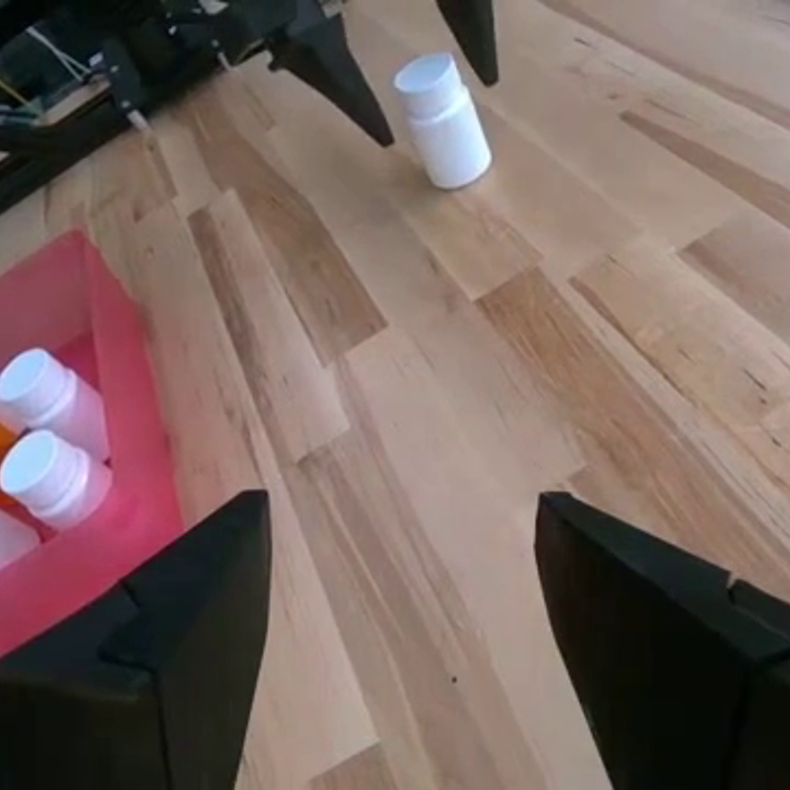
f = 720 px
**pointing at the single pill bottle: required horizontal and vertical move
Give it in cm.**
4.6 centimetres right, then 6.0 centimetres up.

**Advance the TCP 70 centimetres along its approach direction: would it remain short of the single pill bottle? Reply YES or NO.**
NO.

